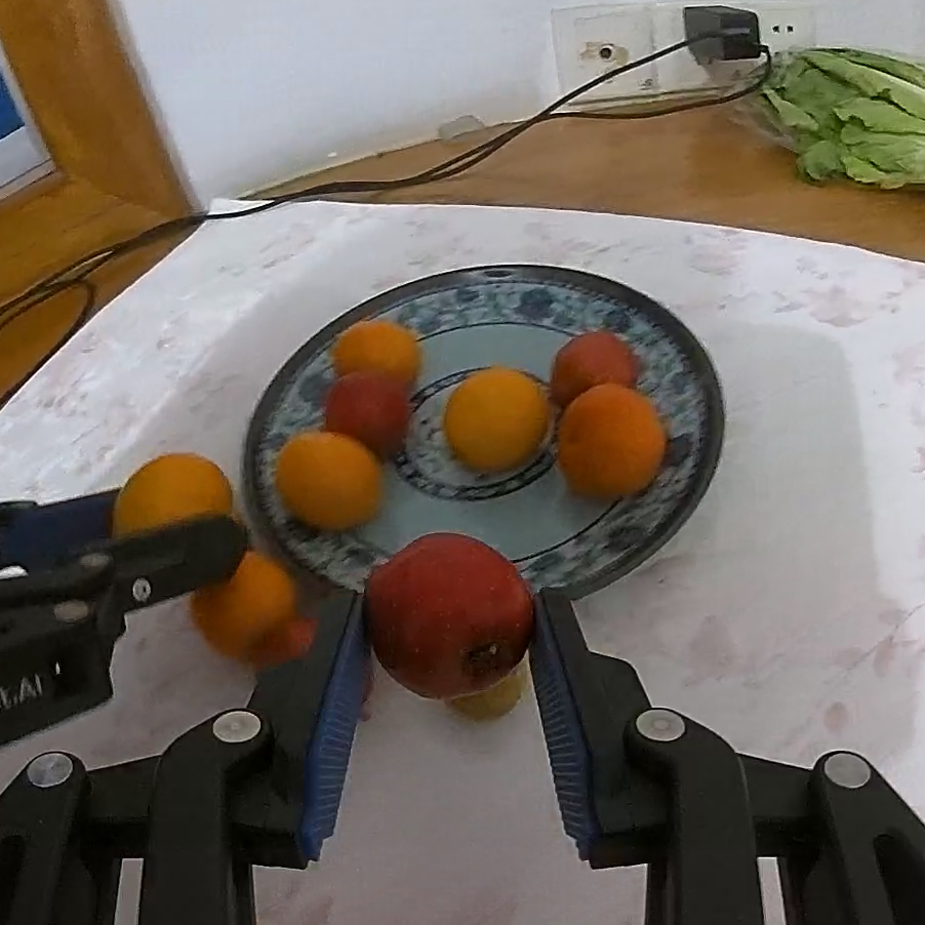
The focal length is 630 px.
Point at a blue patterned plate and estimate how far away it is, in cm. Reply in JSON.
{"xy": [689, 433], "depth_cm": 20.6}
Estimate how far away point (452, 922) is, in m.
0.127
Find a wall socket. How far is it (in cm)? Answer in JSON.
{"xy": [792, 25], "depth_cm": 43.5}
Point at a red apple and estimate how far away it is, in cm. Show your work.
Location: (451, 614)
Edge pixels: (381, 664), (515, 569)
Size in pixels = √((515 − 381)² + (664 − 569)²) = 164 px
Real size ≈ 3.0 cm
Depth = focal length × real size ÷ size in pixels = 630 × 3.0 ÷ 164 = 11.5 cm
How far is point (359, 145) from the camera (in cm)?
48.8
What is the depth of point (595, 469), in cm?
18.7
